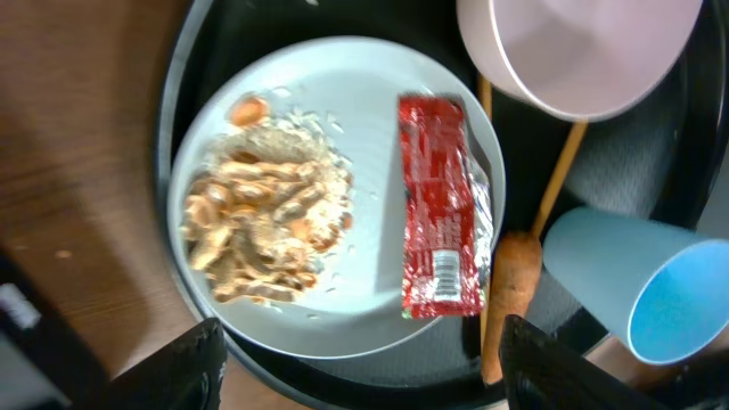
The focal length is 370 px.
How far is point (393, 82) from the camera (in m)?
0.201
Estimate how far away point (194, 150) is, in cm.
17.8
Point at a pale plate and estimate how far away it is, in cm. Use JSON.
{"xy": [345, 74], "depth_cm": 19.4}
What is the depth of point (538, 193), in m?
0.256
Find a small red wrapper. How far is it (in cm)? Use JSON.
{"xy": [441, 289], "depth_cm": 23.5}
